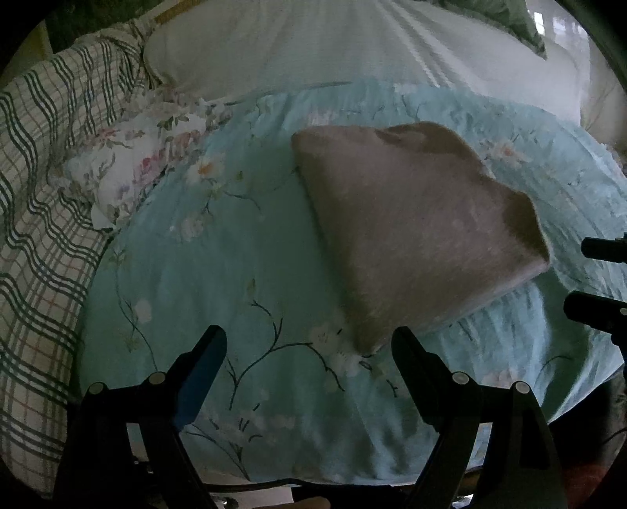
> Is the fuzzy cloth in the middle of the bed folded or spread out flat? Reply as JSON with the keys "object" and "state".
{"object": "fuzzy cloth", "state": "folded"}
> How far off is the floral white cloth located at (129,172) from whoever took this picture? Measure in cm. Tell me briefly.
It's roughly 35.5 cm from the lens.
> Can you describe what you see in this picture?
A fuzzy brownish cloth lies on a light blue floral sheet, with a plaid cloth and a white floral cloth at the left, a white cloth or pillow behind, and black gripper fingers in the foreground.
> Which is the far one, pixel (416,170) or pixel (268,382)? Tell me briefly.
Pixel (416,170), I'd say.
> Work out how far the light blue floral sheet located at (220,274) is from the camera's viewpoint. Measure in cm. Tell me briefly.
About 25.2 cm from the camera.
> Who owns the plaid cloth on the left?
I can't tell from the photo who owns it.
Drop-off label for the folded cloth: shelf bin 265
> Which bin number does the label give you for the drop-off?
Shelf bin 265
